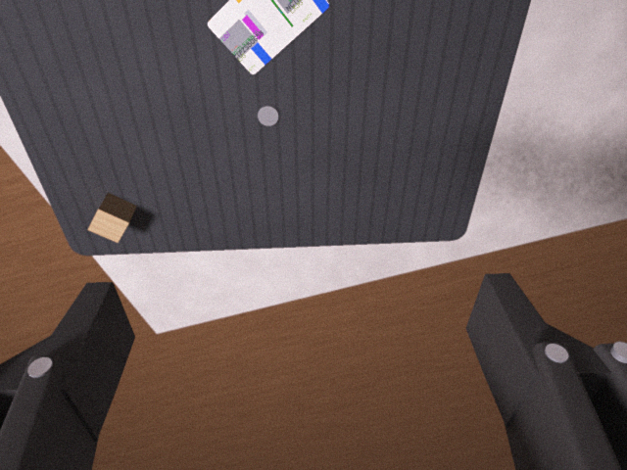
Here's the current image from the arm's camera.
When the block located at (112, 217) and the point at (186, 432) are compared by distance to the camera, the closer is the block located at (112, 217).
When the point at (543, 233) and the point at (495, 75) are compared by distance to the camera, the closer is the point at (495, 75).
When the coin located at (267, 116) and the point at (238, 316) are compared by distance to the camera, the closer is the coin located at (267, 116).
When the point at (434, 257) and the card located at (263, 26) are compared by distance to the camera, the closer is the card located at (263, 26).
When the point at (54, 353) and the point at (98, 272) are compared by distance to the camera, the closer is the point at (54, 353).
